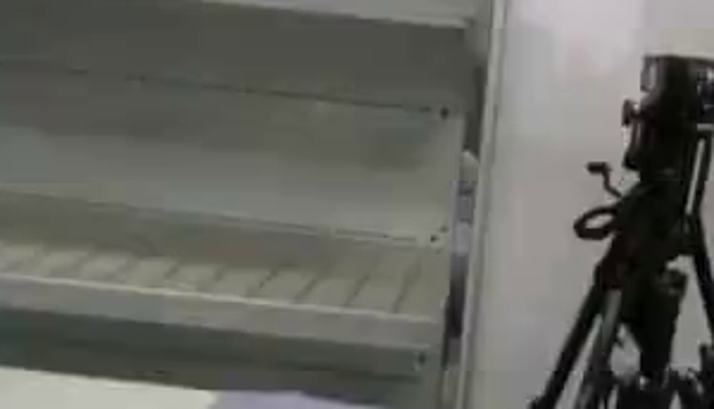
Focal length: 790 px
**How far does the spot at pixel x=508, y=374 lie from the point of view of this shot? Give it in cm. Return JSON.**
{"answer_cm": 132}

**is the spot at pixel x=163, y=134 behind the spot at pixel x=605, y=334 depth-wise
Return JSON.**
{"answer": true}

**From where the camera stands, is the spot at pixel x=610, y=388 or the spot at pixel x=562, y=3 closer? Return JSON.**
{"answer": "spot at pixel x=610, y=388"}

